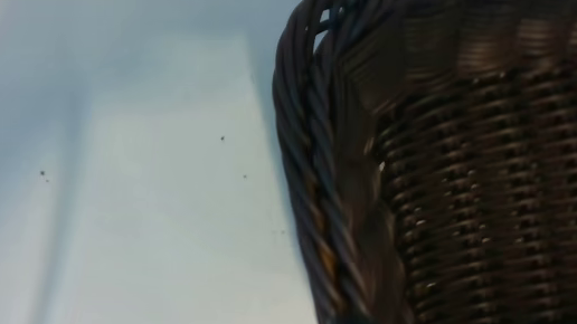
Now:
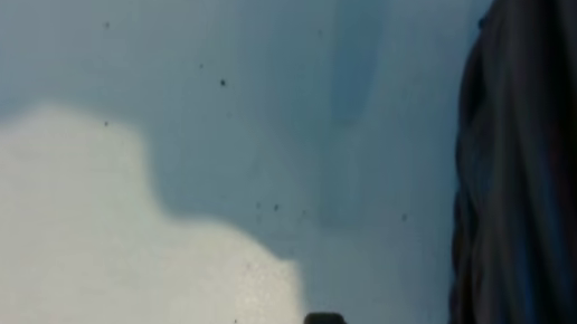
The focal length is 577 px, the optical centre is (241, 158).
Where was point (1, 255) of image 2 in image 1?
[157, 248]
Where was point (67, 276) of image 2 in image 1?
[191, 254]
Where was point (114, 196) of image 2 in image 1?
[206, 204]
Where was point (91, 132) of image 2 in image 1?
[188, 173]
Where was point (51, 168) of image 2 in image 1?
[173, 196]
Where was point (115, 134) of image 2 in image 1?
[200, 172]
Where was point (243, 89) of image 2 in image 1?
[255, 136]
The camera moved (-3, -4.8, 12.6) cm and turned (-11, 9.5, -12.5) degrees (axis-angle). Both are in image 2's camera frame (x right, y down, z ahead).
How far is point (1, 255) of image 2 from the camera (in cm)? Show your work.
In image 1: (157, 248)
Lens distortion: small
Corrected for the turn = (157, 248) rotated by (11, -9.5, 12.5) degrees = (51, 107)
Parallax in y = 107 - 255 = -148 px
Pixels from centre = 107 - 158 = -51 px
Depth = (focal length * move down - pixels from centre * move ahead) / parallax = (577 * (-4.8) - (-51) * 12.6) / (-148) = (-2769.6 - (-642.6)) / (-148) = -2127 / (-148) = 14.4 cm
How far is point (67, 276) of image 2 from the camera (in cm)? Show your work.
In image 1: (191, 254)
Lens distortion: small
Corrected for the turn = (191, 254) rotated by (11, -9.5, 12.5) degrees = (86, 120)
Parallax in y = 120 - 276 = -156 px
Pixels from centre = 120 - 158 = -38 px
Depth = (focal length * move down - pixels from centre * move ahead) / parallax = (577 * (-4.8) - (-38) * 12.6) / (-156) = (-2769.6 - (-478.8)) / (-156) = -2290.8 / (-156) = 14.7 cm
